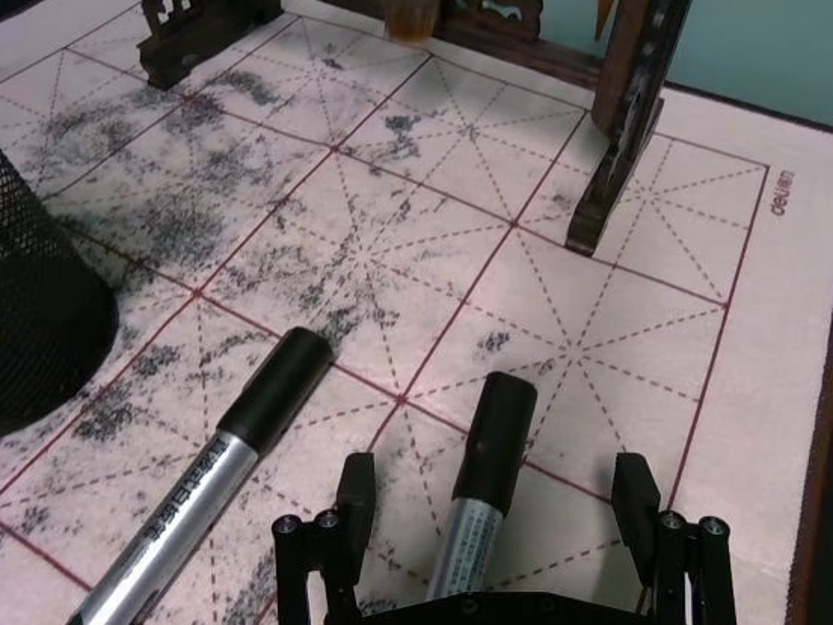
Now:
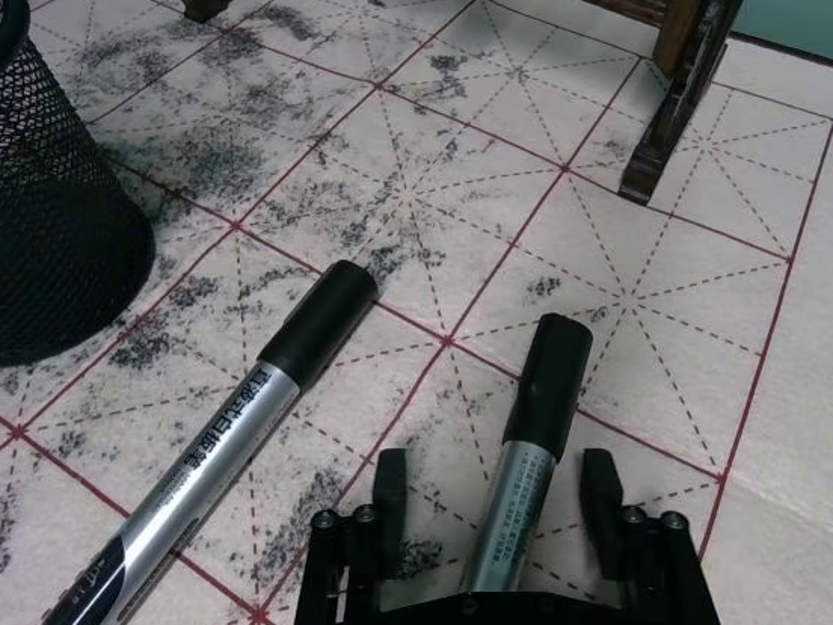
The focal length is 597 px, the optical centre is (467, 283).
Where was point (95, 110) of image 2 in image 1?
[60, 182]
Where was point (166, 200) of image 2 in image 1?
[129, 269]
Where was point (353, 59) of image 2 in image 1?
[311, 122]
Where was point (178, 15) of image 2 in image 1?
[142, 83]
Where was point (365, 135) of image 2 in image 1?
[322, 198]
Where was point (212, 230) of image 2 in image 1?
[174, 298]
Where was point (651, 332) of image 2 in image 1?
[595, 383]
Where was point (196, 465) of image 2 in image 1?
[156, 537]
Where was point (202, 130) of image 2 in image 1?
[165, 198]
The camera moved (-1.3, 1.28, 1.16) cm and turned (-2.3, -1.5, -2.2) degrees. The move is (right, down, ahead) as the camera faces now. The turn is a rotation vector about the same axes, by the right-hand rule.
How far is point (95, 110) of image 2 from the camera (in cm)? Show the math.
In image 1: (60, 182)
Lens distortion: small
Corrected for the turn = (60, 182) rotated by (2.3, 1.5, 2.2) degrees = (84, 144)
Parallax in y = 144 - 110 = 34 px
Pixels from centre = 144 - 283 = -139 px
Depth = (focal length · move down - pixels from centre · move ahead) / parallax = (597 · 1.28 - (-139) · 1.16) / 34 = (764.16 - (-161.24)) / 34 = 925.4 / 34 = 27.2 cm
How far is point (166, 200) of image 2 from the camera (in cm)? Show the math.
In image 1: (129, 269)
Lens distortion: small
Corrected for the turn = (129, 269) rotated by (2.3, 1.5, 2.2) degrees = (150, 233)
Parallax in y = 233 - 200 = 33 px
Pixels from centre = 233 - 283 = -50 px
Depth = (focal length · move down - pixels from centre · move ahead) / parallax = (597 · 1.28 - (-50) · 1.16) / 33 = (764.16 - (-58)) / 33 = 822.16 / 33 = 24.9 cm
